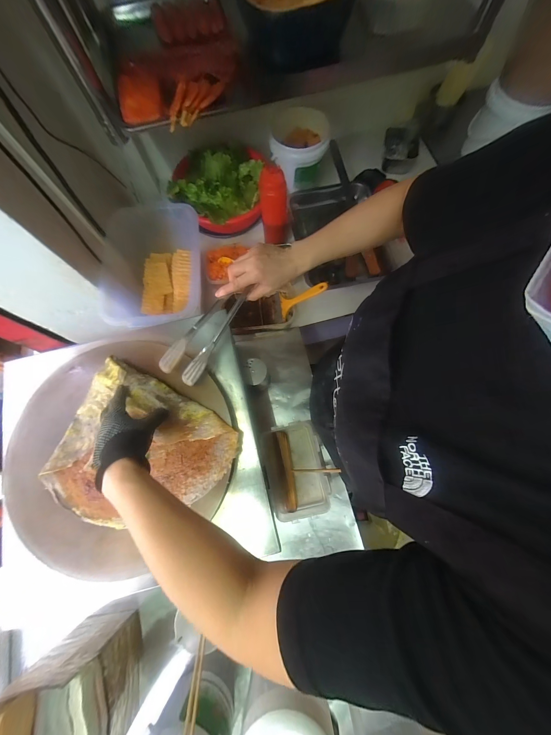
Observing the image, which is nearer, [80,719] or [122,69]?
[80,719]

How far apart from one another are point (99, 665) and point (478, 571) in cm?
66.0

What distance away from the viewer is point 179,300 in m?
0.689

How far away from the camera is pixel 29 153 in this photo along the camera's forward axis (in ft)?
1.545

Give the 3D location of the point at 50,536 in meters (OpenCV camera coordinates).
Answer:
(-0.369, 0.277, 0.432)

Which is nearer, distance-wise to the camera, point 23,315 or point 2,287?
point 2,287

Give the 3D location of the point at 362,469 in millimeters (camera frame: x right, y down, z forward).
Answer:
(85, 100, 258)

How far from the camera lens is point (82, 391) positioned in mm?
491

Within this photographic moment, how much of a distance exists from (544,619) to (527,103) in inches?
42.09

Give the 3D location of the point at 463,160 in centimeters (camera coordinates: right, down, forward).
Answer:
(22.3, -24.6, 31.3)

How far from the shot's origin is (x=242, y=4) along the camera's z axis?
1.571ft

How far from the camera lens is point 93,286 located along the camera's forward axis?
0.604 meters

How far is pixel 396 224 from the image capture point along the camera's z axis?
1.364 feet

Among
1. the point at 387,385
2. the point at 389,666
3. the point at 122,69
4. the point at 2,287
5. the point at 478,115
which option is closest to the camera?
the point at 389,666

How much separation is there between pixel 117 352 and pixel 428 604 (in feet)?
1.804

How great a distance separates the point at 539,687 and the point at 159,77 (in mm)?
840

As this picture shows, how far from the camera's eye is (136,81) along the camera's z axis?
1.585 feet

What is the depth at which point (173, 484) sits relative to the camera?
443 millimetres

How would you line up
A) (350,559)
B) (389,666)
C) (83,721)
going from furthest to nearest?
(83,721), (350,559), (389,666)

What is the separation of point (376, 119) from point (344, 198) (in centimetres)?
30.1

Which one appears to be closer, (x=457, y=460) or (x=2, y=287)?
(x=457, y=460)

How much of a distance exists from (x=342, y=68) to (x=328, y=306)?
0.475m

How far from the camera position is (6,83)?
43.3cm
